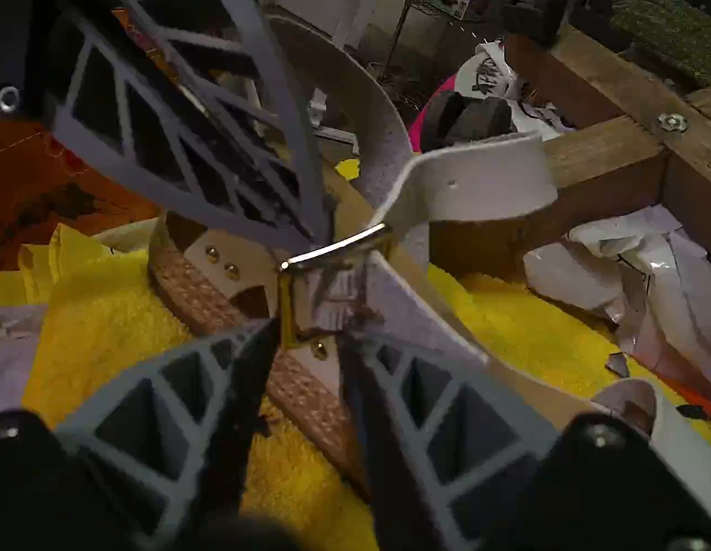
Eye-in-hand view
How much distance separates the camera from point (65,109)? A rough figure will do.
about 0.10 m
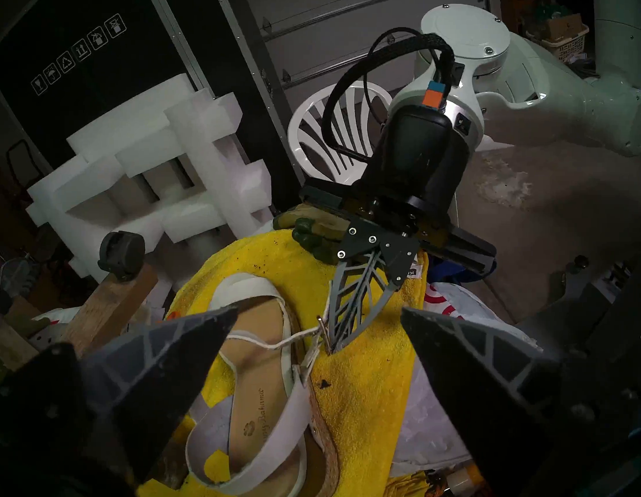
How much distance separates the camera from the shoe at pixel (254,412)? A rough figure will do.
about 0.19 m
